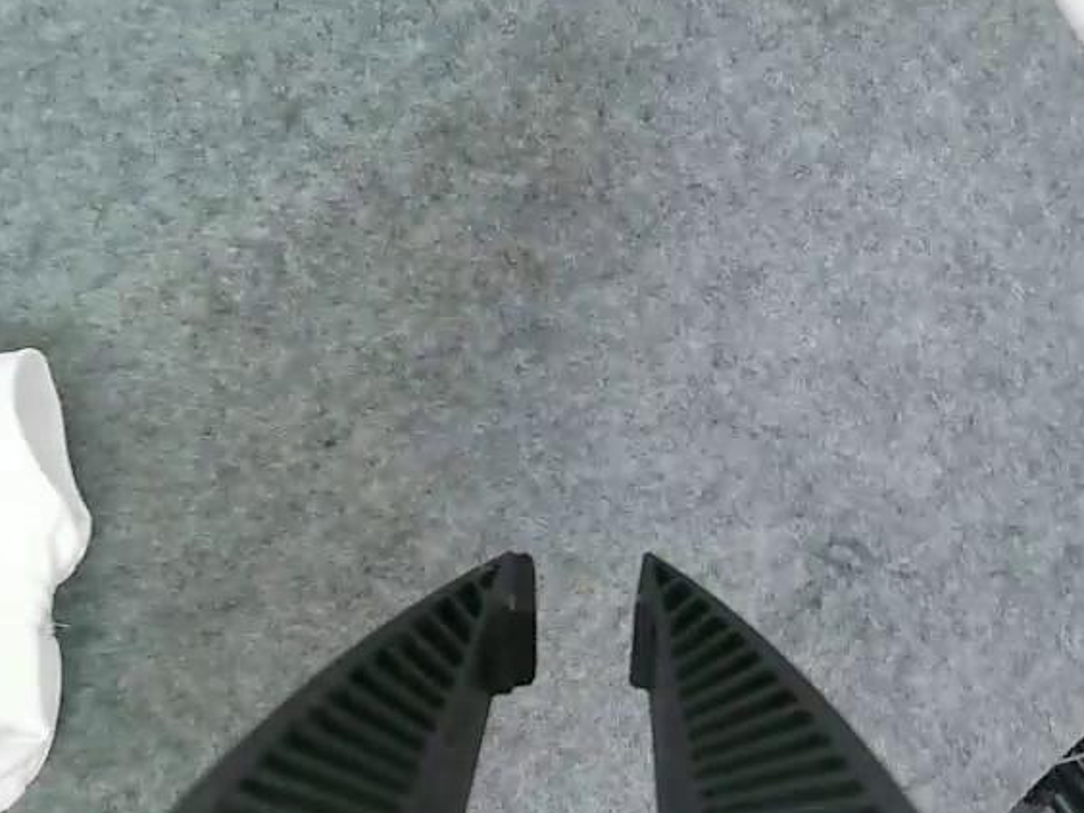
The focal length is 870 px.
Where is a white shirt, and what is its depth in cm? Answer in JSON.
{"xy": [6, 577], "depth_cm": 23.0}
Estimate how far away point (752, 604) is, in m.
0.273
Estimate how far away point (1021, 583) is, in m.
0.288
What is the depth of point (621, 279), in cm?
27.2
